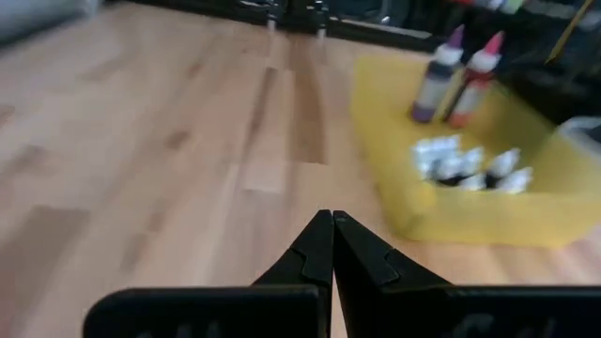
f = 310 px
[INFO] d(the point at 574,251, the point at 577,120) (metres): 0.139
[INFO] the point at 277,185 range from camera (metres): 0.279
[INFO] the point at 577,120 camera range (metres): 0.316
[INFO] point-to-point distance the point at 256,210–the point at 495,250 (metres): 0.207
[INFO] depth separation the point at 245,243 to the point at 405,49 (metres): 0.468
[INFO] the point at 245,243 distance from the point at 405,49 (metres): 0.637
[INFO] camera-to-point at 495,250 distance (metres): 0.260
